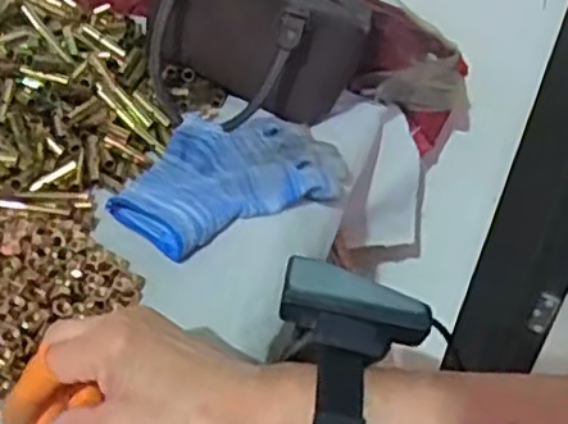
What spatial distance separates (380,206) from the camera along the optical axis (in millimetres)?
771

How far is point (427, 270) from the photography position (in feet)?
2.888

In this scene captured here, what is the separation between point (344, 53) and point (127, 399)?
391mm

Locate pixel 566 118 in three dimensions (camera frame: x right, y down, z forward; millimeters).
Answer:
(289, -97, 830)

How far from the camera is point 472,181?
0.794m

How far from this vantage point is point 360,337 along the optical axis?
0.369 metres

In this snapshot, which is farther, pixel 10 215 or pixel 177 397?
pixel 10 215

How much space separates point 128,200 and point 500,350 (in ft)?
1.864

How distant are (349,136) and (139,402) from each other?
1.219ft

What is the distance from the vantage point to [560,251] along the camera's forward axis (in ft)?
2.836

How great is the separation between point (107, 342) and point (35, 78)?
31.3cm

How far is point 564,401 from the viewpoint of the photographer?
36.5cm

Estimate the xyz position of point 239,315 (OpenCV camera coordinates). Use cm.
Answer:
(-3.0, 6.8, 51.8)

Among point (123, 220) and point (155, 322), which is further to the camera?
point (123, 220)

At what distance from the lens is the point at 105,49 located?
2.206 ft

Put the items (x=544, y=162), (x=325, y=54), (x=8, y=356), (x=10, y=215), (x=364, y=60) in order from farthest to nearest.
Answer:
(x=544, y=162) > (x=364, y=60) > (x=325, y=54) > (x=10, y=215) > (x=8, y=356)

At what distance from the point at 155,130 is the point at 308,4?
6.28 inches

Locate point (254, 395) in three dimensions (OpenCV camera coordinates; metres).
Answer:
(-0.014, 0.083, 0.360)

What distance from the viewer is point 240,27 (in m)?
0.640

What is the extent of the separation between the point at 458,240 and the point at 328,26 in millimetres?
313

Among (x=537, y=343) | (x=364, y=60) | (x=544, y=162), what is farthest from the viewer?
(x=537, y=343)

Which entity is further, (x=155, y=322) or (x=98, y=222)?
(x=98, y=222)

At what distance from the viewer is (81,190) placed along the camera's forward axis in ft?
1.871
